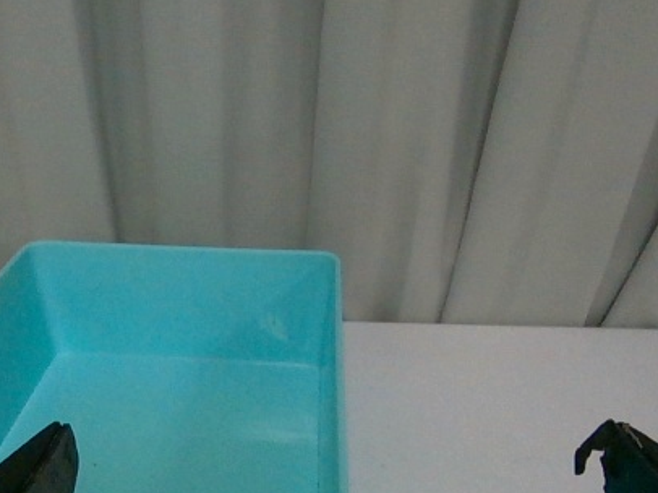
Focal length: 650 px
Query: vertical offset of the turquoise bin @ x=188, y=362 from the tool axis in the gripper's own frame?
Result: It's 24.7 cm down in the gripper's frame.
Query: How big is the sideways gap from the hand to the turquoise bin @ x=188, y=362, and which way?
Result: Roughly 7.4 cm left.
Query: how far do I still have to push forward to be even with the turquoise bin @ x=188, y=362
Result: 35.5 cm.
